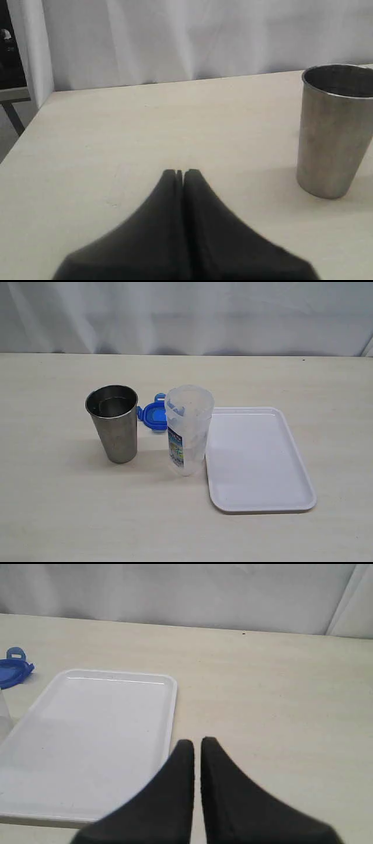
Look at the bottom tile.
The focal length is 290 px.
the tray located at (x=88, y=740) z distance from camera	0.386 m.
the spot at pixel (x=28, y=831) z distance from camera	0.285 m.
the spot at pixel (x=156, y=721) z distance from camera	0.424 m.
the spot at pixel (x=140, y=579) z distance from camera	0.664 m.
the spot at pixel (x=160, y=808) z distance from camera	0.065 m.
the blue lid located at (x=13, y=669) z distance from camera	0.498 m.
